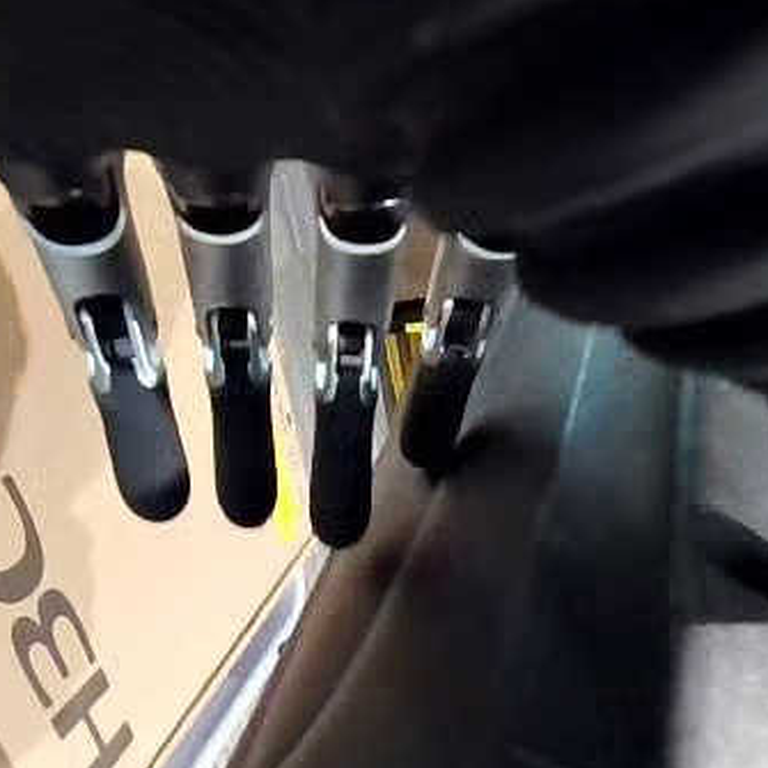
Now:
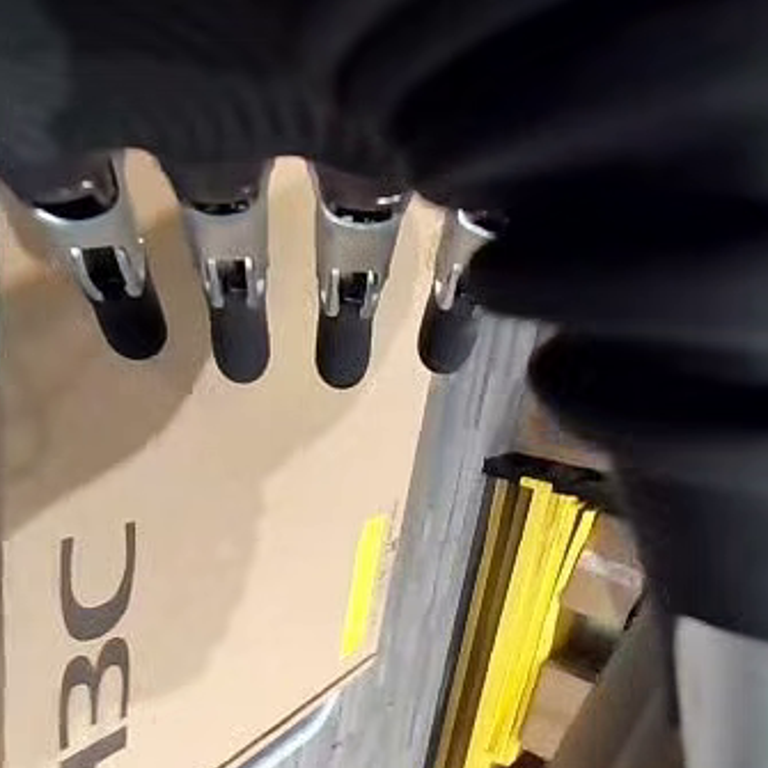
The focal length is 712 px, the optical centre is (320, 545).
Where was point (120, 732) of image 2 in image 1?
[97, 674]
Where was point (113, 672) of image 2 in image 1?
[61, 623]
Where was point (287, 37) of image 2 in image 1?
on the gripper
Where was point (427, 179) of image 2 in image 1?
on the gripper
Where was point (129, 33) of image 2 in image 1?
on the gripper
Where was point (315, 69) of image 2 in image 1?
on the gripper
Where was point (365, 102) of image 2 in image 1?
on the gripper
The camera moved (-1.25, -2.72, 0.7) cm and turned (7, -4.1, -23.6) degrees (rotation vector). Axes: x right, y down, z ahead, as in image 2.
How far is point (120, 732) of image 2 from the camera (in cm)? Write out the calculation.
Match in image 1: (97, 674)
Lens distortion: small
Without the rotation = (97, 674) rotated by (-7, 4.1, 23.6) degrees = (96, 669)
Disparity in y = 669 - 732 = -63 px
Pixels from centre = 669 - 545 = 124 px
Depth = (focal length · move down - pixels from centre · move ahead) / disparity = (712 · (-2.72) - 124 · 0.7) / (-63) = (-1936.64 - 86.8) / (-63) = -2023.44 / (-63) = 32.1 cm
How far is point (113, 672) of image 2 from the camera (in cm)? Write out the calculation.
Match in image 1: (61, 623)
Lens distortion: small
Without the rotation = (61, 623) rotated by (-7, 4.1, 23.6) degrees = (87, 607)
Disparity in y = 607 - 672 = -65 px
Pixels from centre = 607 - 545 = 62 px
Depth = (focal length · move down - pixels from centre · move ahead) / disparity = (712 · (-2.72) - 62 · 0.7) / (-65) = (-1936.64 - 43.4) / (-65) = -1980.04 / (-65) = 30.5 cm
